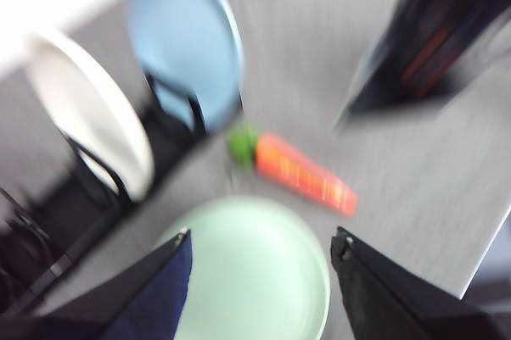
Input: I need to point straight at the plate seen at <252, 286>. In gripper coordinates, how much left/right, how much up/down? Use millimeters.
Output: 12 left, 209 down
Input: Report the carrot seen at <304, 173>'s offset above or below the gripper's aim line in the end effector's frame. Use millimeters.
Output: 110 down
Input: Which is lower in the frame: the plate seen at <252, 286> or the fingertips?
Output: the plate seen at <252, 286>
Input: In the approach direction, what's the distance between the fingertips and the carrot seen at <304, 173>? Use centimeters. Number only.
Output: 33.6
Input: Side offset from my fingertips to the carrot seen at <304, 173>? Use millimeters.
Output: 52 right
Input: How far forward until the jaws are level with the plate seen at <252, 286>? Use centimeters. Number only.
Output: 24.2
